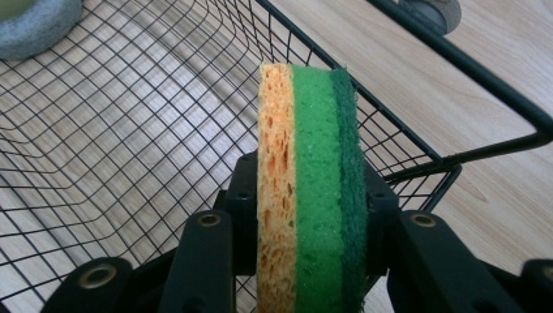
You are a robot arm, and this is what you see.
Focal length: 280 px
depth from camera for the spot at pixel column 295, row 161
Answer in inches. About 2.8 inches from the camera.
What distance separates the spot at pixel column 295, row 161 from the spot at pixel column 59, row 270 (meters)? That's roughly 0.172 meters.
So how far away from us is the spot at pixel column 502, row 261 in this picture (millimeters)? Around 178 millimeters.
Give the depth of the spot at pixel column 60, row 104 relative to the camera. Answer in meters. I'd estimate 0.184 meters.
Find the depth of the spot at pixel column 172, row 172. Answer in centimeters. Somewhere near 17.9 centimeters.
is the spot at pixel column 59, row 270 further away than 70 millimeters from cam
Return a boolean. True
